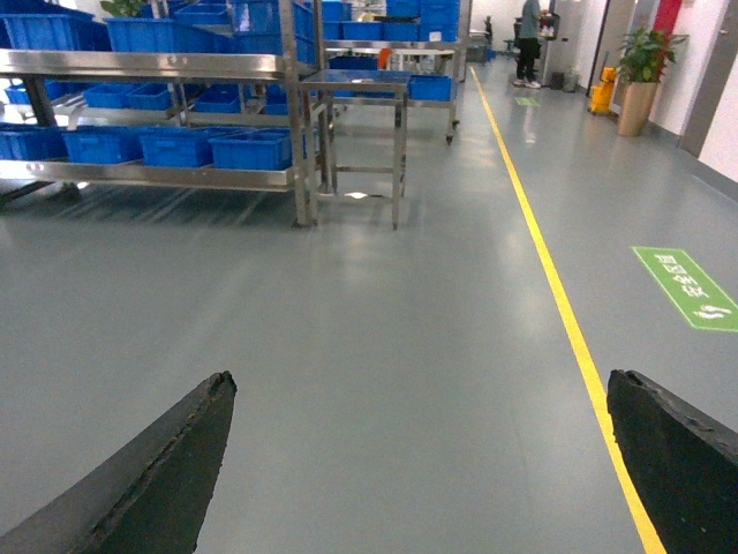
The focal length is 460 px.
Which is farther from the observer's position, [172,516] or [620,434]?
[620,434]

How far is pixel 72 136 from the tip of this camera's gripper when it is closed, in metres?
3.032

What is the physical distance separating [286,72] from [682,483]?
2.450 m

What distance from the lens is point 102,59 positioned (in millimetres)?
2180

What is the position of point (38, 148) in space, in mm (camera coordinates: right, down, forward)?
(-1842, -757, 2515)

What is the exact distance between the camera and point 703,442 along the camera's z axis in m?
0.076

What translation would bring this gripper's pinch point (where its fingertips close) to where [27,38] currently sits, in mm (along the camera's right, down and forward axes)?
(-1656, -1195, 2084)

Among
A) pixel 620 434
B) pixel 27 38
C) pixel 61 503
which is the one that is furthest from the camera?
pixel 27 38

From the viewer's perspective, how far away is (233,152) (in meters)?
2.372

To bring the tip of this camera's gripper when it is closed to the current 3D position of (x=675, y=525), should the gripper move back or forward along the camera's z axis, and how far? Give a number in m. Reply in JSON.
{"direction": "back", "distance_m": 0.020}

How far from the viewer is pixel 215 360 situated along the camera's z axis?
1650 millimetres

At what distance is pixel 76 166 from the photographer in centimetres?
247.8

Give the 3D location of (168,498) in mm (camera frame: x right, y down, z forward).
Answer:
(-33, 33, 73)

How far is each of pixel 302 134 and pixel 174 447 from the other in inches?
99.57

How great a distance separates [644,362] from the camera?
1665 millimetres

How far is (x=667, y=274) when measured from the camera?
7.377ft

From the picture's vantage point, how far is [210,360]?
164.9cm

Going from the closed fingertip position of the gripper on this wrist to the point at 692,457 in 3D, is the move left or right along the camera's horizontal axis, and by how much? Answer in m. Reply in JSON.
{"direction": "right", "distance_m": 0.044}

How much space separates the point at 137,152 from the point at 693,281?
9.789ft

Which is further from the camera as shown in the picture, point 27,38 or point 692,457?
point 27,38

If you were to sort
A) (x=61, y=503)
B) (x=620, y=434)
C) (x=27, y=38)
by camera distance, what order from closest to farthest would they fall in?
(x=61, y=503), (x=620, y=434), (x=27, y=38)

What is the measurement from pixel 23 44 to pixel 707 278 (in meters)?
3.454

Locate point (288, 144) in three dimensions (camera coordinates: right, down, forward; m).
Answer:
(-0.479, -0.777, 2.529)

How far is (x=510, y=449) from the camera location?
132.7cm

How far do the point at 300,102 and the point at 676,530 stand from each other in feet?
8.376

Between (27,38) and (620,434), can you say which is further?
(27,38)
